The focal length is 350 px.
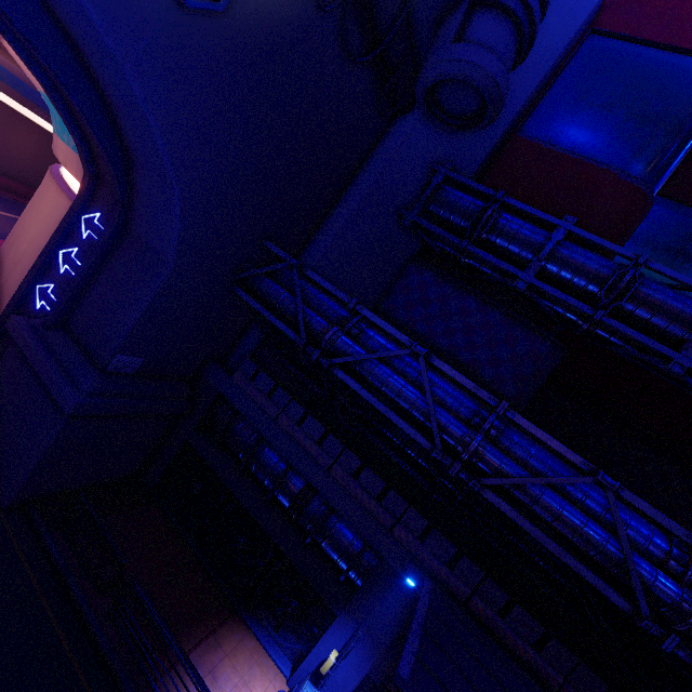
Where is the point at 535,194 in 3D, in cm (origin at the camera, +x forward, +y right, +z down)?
(1453, 797, -638)

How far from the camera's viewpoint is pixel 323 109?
10805 mm

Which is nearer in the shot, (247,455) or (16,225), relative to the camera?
(247,455)

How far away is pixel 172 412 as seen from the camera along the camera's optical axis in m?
12.6

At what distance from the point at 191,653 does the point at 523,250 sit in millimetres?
16491

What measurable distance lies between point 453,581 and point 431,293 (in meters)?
10.1

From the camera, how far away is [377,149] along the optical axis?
44.8 feet

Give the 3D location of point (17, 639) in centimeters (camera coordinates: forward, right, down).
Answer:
(783, -743, 664)

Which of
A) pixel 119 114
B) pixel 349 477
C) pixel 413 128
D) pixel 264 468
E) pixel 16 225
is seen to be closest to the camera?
pixel 119 114

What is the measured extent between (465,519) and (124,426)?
11.4 m

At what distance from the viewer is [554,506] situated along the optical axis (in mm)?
7938

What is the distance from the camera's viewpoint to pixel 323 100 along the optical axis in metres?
10.6

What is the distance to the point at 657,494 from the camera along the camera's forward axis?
669 inches

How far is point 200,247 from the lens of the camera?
10312 millimetres

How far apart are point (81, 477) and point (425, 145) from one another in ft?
56.7

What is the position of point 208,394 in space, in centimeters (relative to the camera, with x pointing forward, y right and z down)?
(1330, -530, 185)

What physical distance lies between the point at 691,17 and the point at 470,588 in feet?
73.9

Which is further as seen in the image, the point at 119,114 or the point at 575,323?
the point at 575,323

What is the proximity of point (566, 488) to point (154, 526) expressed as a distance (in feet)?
43.5

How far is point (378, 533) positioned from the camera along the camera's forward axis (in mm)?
10344

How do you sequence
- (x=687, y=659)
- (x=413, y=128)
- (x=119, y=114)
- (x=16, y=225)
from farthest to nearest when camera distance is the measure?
(x=16, y=225) → (x=413, y=128) → (x=119, y=114) → (x=687, y=659)

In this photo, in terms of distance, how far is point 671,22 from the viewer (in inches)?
547

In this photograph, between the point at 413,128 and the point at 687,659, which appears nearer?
the point at 687,659
